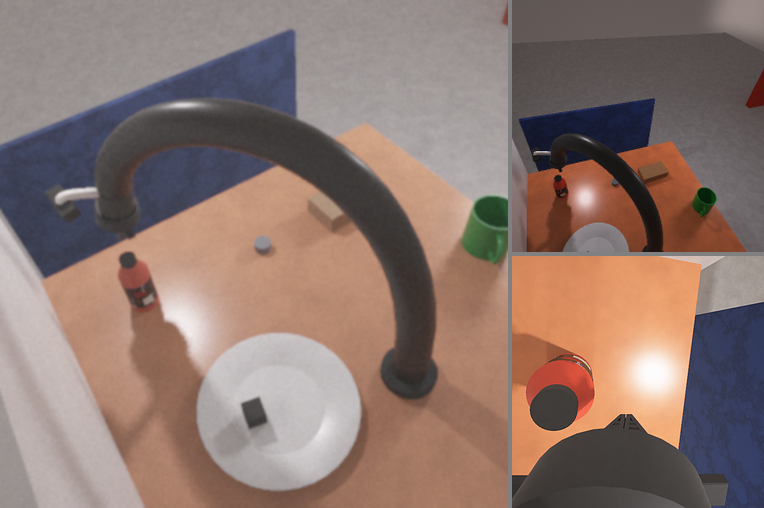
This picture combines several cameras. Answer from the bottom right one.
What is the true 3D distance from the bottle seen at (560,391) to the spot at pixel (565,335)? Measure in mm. 135 mm
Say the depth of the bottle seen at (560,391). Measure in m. 0.132 m
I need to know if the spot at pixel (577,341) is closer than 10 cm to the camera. no
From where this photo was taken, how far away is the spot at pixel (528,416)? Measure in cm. 25.4 cm
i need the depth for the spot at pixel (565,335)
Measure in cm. 24.4 cm
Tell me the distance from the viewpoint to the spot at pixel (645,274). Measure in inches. 9.9 in
